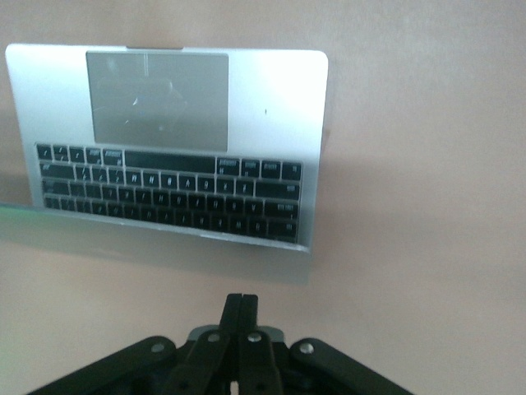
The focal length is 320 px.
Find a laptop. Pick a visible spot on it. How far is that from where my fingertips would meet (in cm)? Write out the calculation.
Where the fingertips would meet: pixel (244, 314), depth ≈ 16.4 cm
Laptop: pixel (196, 141), depth ≈ 29.2 cm
Ahead = object depth − fingertip depth = 29.2 − 16.4 = 12.8 cm
Right of the fingertips ≈ -5.2 cm
Down from the fingertips ≈ -11.2 cm
Total distance = √(ahead² + right² + down²) = √(12.8² + (-5.2)² + (-11.2)²) = 17.8 cm
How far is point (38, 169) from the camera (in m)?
0.334
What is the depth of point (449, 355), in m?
0.316
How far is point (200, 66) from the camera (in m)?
0.272
